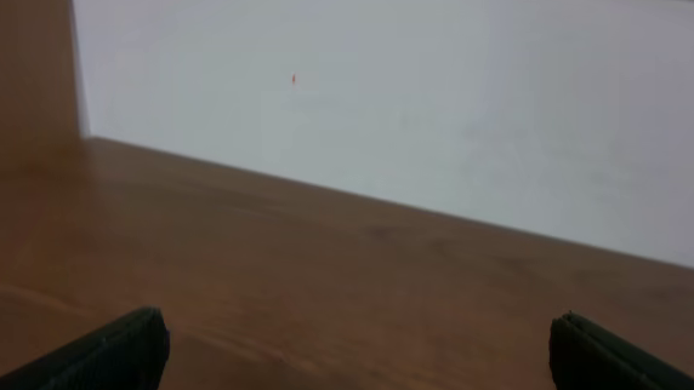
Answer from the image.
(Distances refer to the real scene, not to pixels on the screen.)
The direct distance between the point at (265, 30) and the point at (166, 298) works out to 15.3 inches.
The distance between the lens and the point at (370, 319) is 16.5 inches.
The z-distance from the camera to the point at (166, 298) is 15.9 inches.
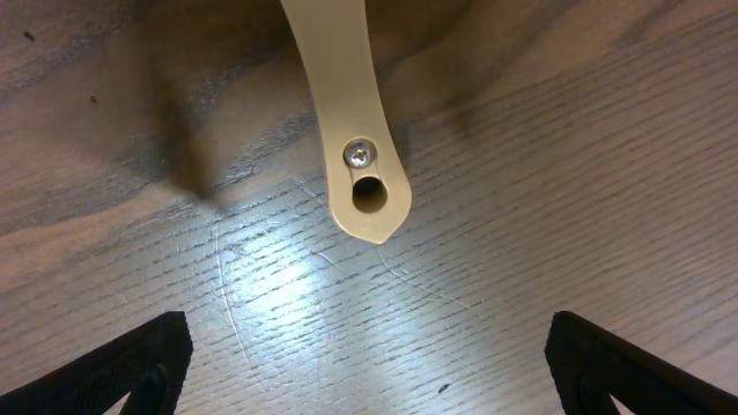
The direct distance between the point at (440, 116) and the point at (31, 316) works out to 6.1 inches.
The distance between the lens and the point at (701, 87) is 5.0 inches.
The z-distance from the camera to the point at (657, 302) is 6.6 inches.
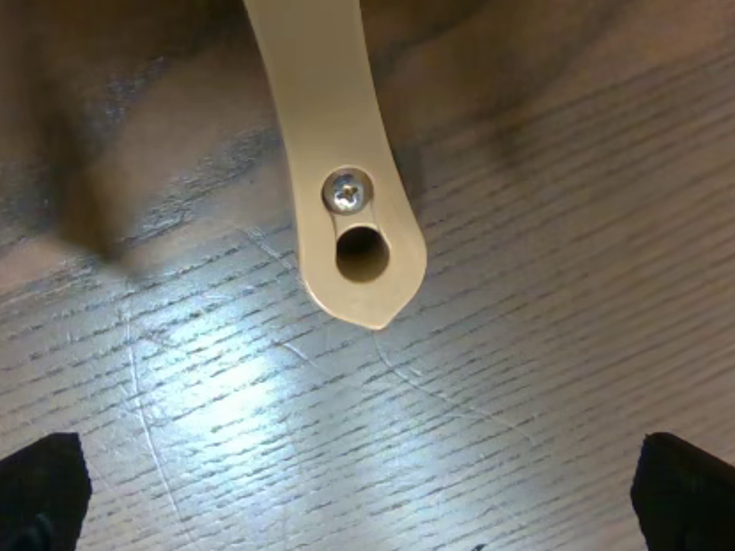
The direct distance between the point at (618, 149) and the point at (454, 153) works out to 1.5 inches.
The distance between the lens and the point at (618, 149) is 5.0 inches.
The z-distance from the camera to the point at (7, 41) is 3.9 inches.
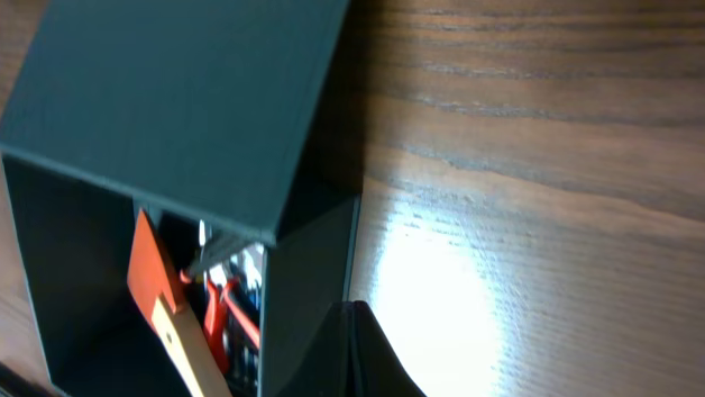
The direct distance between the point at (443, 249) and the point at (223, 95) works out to 5.1 inches.
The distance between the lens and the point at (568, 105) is 6.0 inches.
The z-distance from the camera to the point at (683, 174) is 5.6 inches.
